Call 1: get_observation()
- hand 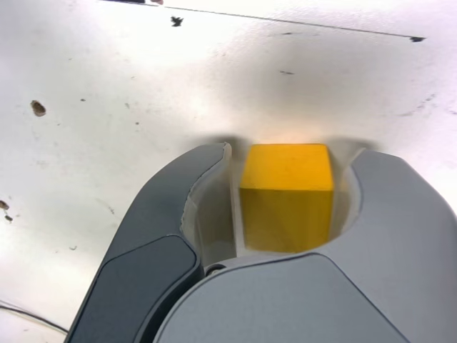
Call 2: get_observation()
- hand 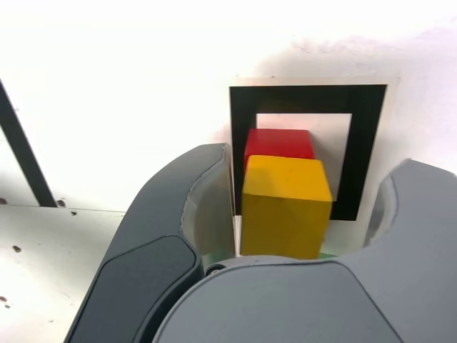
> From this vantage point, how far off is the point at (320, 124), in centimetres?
18.7 centimetres.
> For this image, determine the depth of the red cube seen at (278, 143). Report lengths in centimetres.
17.3 centimetres.
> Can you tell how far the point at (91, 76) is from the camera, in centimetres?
19.3 centimetres.
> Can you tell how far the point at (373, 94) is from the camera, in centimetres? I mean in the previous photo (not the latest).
12.7 centimetres.
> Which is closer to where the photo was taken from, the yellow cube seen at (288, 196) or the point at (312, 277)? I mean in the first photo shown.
The point at (312, 277).
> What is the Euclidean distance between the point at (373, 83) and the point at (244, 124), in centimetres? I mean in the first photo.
6.3 centimetres.
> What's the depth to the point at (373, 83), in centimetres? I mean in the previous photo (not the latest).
12.4 centimetres.
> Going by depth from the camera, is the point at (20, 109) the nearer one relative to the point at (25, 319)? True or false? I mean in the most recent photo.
True.
